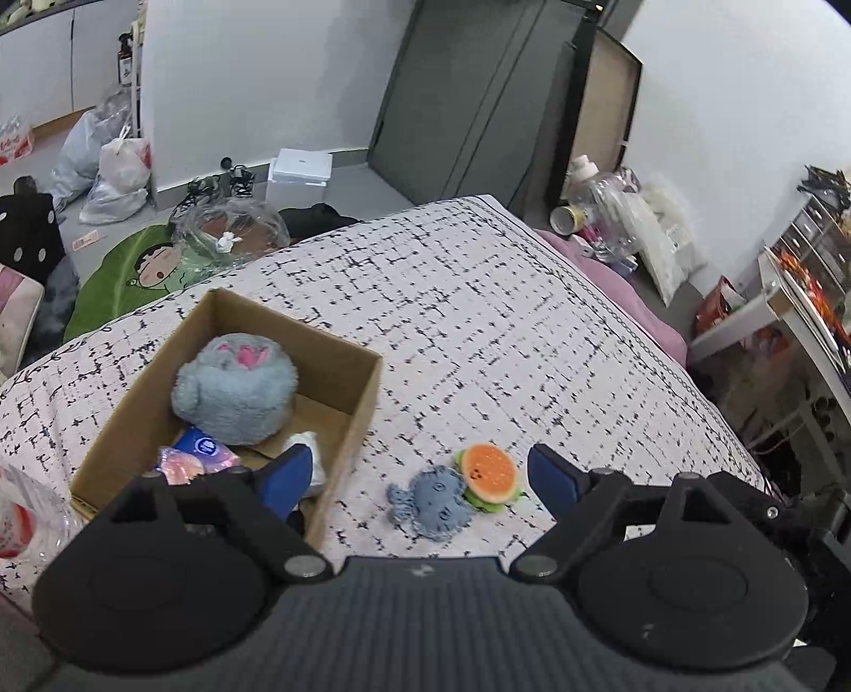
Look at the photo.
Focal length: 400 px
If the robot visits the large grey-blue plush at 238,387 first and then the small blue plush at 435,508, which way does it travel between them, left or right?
Right
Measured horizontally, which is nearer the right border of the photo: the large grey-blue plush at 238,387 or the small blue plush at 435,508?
The small blue plush
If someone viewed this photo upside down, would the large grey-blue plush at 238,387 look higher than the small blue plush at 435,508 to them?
No
